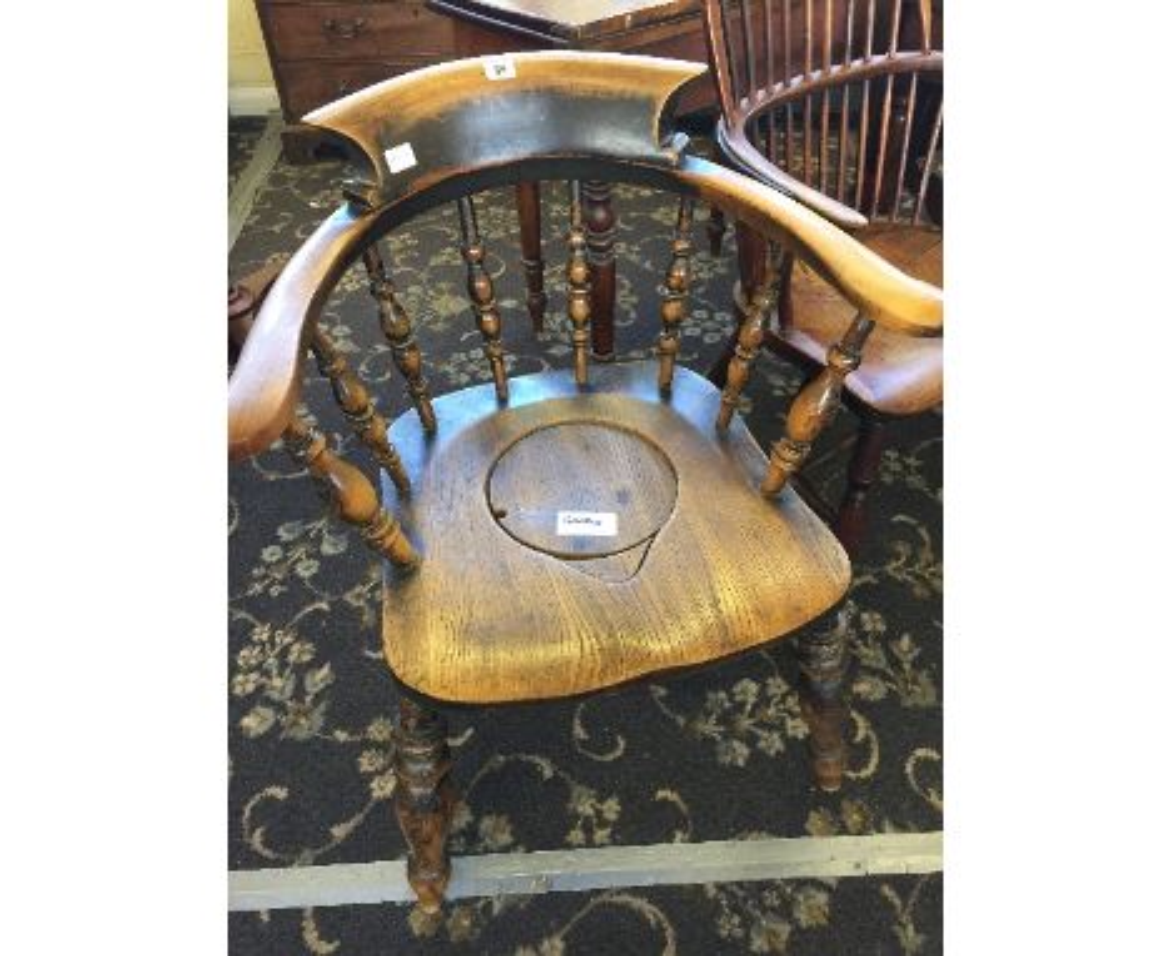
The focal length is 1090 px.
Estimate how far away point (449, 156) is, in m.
1.098
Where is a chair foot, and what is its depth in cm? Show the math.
Pixel: (424, 799)
Endpoints: (414, 701), (431, 912)
Size in pixels = sqrt((431 - 414)^2 + (912 - 701)^2) = 212 px
Real size ≈ 22.4 cm
Distance from the camera = focal length * real size / size in pixels = 1090 * 22.4 / 212 = 115.2 cm
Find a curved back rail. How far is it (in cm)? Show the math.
Pixel: (519, 148)
Endpoints: (278, 279), (934, 289)
Size in pixels = sqrt((934 - 278)^2 + (289 - 279)^2) = 656 px
Real size ≈ 65.4 cm
Distance from the camera = focal length * real size / size in pixels = 1090 * 65.4 / 656 = 108.7 cm
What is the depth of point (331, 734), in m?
1.487
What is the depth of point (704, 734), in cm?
146.4
